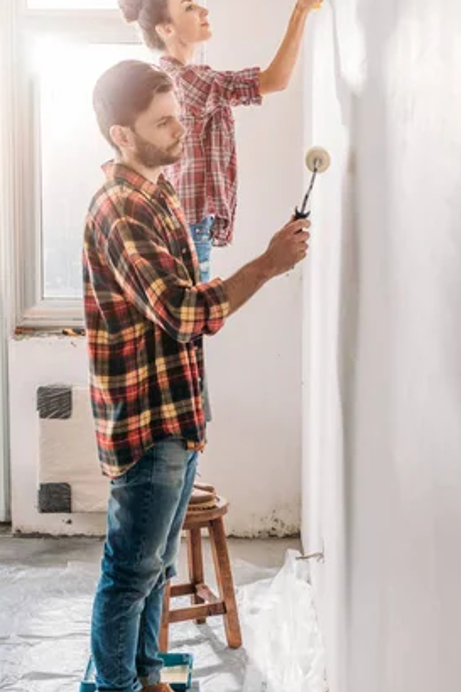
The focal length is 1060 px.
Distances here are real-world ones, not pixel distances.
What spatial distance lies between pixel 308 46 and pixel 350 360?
1.77 m

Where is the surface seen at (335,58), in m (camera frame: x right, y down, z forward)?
(0.23, -0.62, 2.29)

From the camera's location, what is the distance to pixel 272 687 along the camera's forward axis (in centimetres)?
254

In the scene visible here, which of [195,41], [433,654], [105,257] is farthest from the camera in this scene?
[195,41]

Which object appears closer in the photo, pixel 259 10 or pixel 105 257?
pixel 105 257

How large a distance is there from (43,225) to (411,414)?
3053mm

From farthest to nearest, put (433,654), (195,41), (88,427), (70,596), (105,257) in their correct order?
(88,427) > (70,596) > (195,41) > (105,257) > (433,654)

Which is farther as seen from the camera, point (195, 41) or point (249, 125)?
point (249, 125)

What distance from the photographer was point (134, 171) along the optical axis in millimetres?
2132

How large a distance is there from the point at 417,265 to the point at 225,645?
1.93 meters

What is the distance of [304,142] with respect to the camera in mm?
3658

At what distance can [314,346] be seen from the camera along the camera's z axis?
305 centimetres

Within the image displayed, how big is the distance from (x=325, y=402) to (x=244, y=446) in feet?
4.44

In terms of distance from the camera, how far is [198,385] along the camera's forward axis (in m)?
2.18

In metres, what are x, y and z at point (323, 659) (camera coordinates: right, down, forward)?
(0.23, 0.77, 2.57)

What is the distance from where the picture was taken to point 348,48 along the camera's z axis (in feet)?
6.61

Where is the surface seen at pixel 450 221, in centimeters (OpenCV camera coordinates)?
(20, -12, 99)

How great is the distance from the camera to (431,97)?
3.59 ft

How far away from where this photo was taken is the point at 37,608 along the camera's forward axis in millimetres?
3179

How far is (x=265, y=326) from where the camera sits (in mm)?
3905

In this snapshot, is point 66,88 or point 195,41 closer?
point 195,41

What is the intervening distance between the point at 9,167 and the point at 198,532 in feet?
5.74

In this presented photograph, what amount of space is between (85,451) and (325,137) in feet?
5.77
